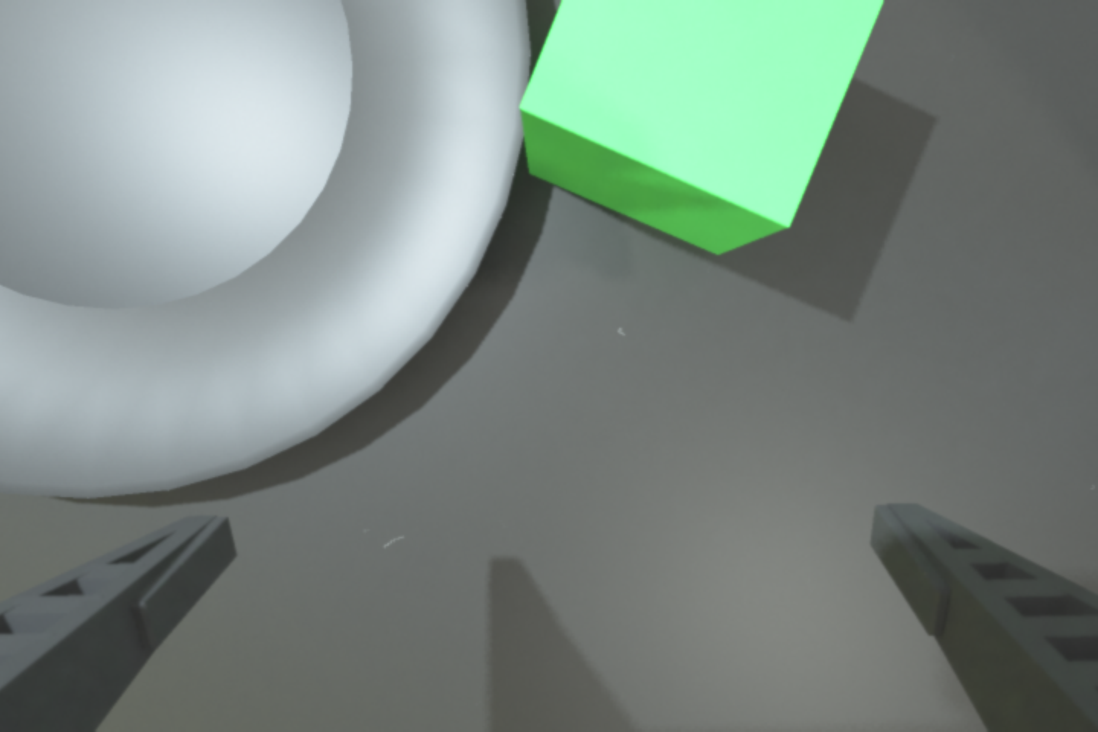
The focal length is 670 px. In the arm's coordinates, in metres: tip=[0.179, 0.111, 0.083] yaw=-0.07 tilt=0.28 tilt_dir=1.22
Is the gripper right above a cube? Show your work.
Cube: at (693, 107)
Where the gripper would land: (552, 438)
Gap right in the image ≈ 0.031 m
Gap up in the image ≈ 0.079 m
Image right, in the arm's axes = (cos(yaw), sin(yaw)) = (cos(-0.07), sin(-0.07)) = (0.998, -0.070)
Image up, in the arm's axes = (-sin(yaw), cos(yaw)) = (0.070, 0.998)
Move = gap right * image right + gap up * image up = 0.031 * (0.998, -0.070) + 0.079 * (0.070, 0.998) = (0.036, 0.077) m
Target = tip + move = (0.179, 0.111) + (0.036, 0.077) = (0.215, 0.188) m
Length of the move = sqrt(0.036^2 + 0.077^2) = 0.085 m
Lined up (within 0.02 m)? 0.085 >= 0.02, so no
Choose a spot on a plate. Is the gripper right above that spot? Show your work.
Plate: at (212, 221)
Where the gripper would land: (552, 438)
Gap right in the image ≈ -0.093 m
Gap up in the image ≈ 0.064 m
Image right, in the arm's axes = (cos(yaw), sin(yaw)) = (cos(-0.07), sin(-0.07)) = (0.998, -0.070)
Image up, in the arm's axes = (-sin(yaw), cos(yaw)) = (0.070, 0.998)
Move = gap right * image right + gap up * image up = -0.093 * (0.998, -0.070) + 0.064 * (0.070, 0.998) = (-0.088, 0.070) m
Target = tip + move = (0.179, 0.111) + (-0.088, 0.070) = (0.091, 0.181) m
Length of the move = sqrt((-0.088)^2 + 0.070^2) = 0.112 m
Lined up (within 0.02 m)? 0.112 >= 0.02, so no
